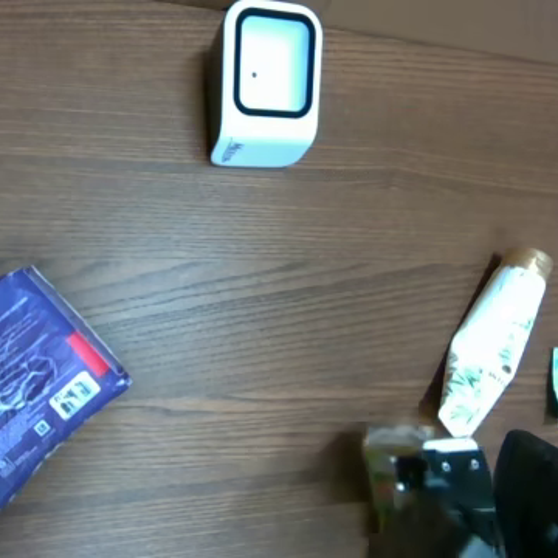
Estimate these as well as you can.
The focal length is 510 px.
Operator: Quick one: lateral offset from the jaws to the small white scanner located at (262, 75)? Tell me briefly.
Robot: Something like 1.3 in right.
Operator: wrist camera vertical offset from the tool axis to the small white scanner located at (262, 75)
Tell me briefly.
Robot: Should be 1.6 in up.
